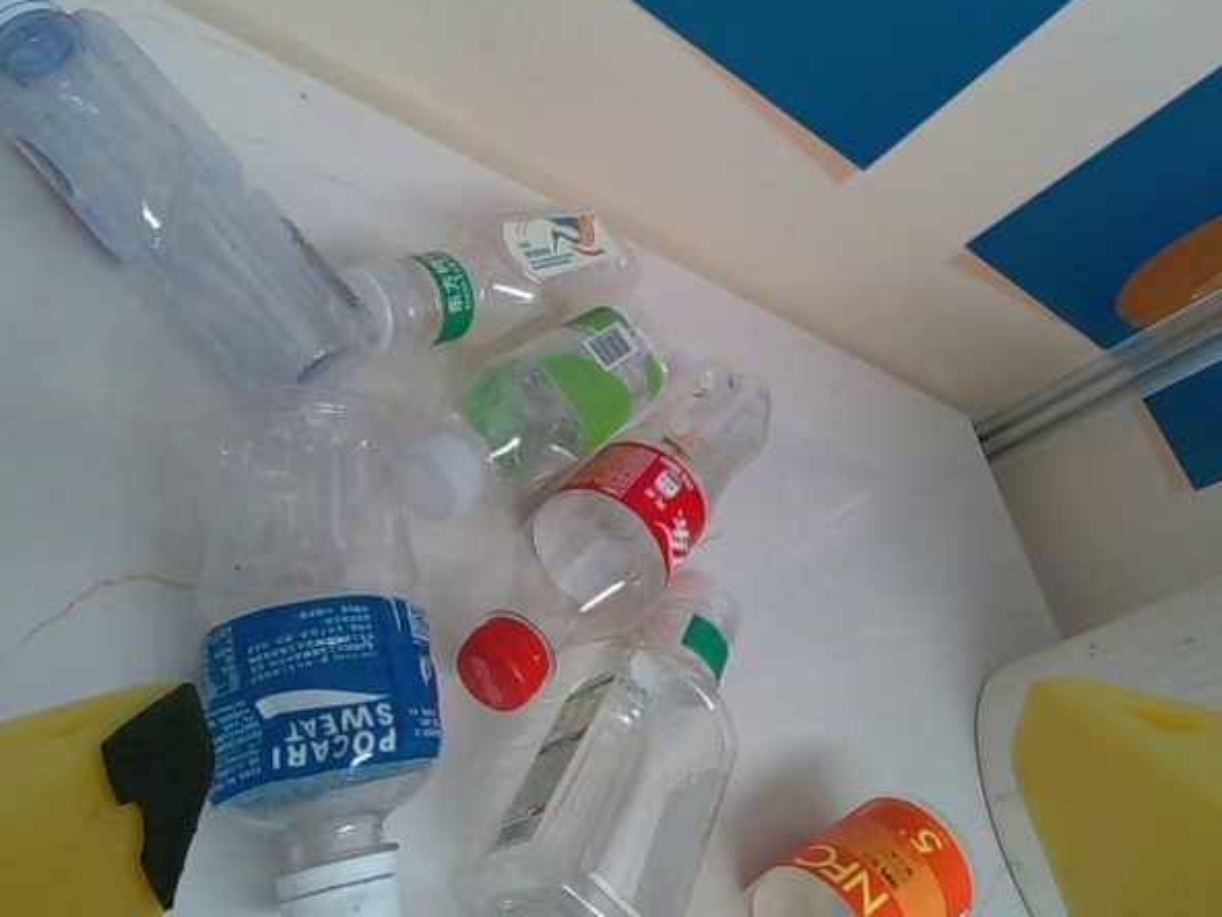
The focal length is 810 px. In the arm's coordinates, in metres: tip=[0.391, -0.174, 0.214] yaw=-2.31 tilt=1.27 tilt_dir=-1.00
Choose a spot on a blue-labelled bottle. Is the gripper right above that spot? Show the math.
Blue-labelled bottle: at (323, 701)
Spot straight below the gripper: below the image
Offset right in the image: about 0.014 m
Offset up in the image: about 0.049 m
Image right, in the arm's axes = (cos(yaw), sin(yaw)) = (cos(-2.31), sin(-2.31)) = (-0.674, -0.739)
Image up, in the arm's axes = (-sin(yaw), cos(yaw)) = (0.739, -0.674)
Move = offset right * image right + offset up * image up = 0.014 * (-0.674, -0.739) + 0.049 * (0.739, -0.674) = (0.027, -0.043) m
New position = tip + move = (0.391, -0.174) + (0.027, -0.043) = (0.418, -0.217) m
Distance to move = sqrt(0.027^2 + (-0.043)^2) = 0.051 m
Lined up (within 0.02 m)? 0.051 >= 0.02, so no
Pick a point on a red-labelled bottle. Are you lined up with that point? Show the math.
Red-labelled bottle: at (626, 517)
Spot straight below the gripper: below the image
Offset right in the image: about 0.115 m
Offset up in the image: about 0.148 m
Image right, in the arm's axes = (cos(yaw), sin(yaw)) = (cos(-2.31), sin(-2.31)) = (-0.674, -0.739)
Image up, in the arm's axes = (-sin(yaw), cos(yaw)) = (0.739, -0.674)
Move = offset right * image right + offset up * image up = 0.115 * (-0.674, -0.739) + 0.148 * (0.739, -0.674) = (0.032, -0.185) m
New position = tip + move = (0.391, -0.174) + (0.032, -0.185) = (0.423, -0.359) m
Distance to move = sqrt(0.032^2 + (-0.185)^2) = 0.188 m
Lined up (within 0.02 m)? 0.188 >= 0.02, so no
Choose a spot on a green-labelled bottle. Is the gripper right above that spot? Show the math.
Green-labelled bottle: at (554, 391)
Spot straight below the gripper: below the image
Offset right in the image: about 0.079 m
Offset up in the image: about 0.197 m
Image right, in the arm's axes = (cos(yaw), sin(yaw)) = (cos(-2.31), sin(-2.31)) = (-0.674, -0.739)
Image up, in the arm's axes = (-sin(yaw), cos(yaw)) = (0.739, -0.674)
Move = offset right * image right + offset up * image up = 0.079 * (-0.674, -0.739) + 0.197 * (0.739, -0.674) = (0.092, -0.191) m
New position = tip + move = (0.391, -0.174) + (0.092, -0.191) = (0.483, -0.365) m
Distance to move = sqrt(0.092^2 + (-0.191)^2) = 0.212 m
Lined up (within 0.02 m)? 0.212 >= 0.02, so no
